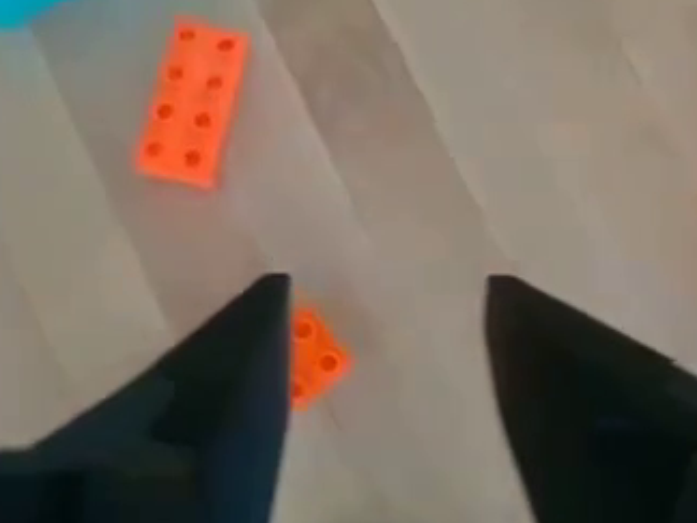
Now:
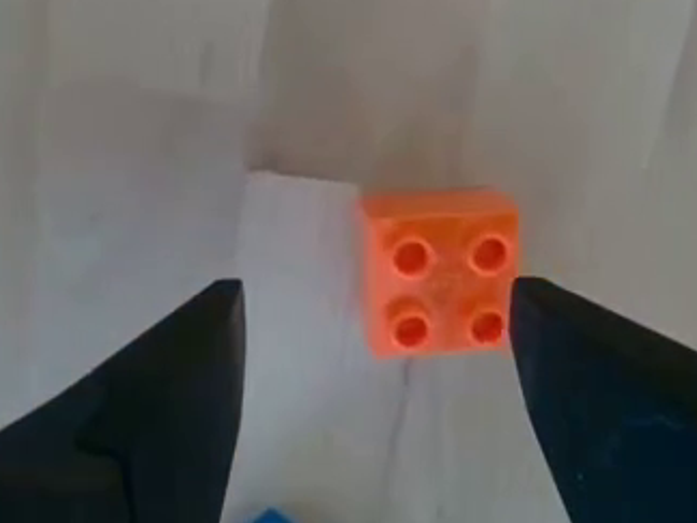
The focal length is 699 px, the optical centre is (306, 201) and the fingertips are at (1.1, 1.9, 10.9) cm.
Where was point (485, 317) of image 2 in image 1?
[325, 357]
